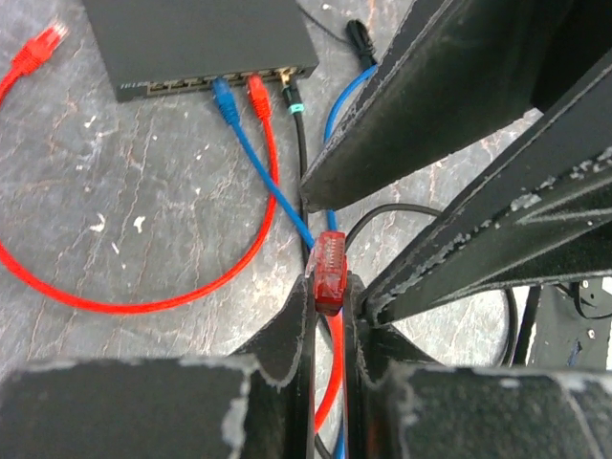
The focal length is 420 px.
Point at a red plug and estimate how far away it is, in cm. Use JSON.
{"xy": [35, 53], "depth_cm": 26.6}
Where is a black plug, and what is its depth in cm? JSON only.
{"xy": [356, 29], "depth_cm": 38.8}
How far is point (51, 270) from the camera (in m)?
0.255
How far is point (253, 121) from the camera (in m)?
0.335
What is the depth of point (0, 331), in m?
0.238
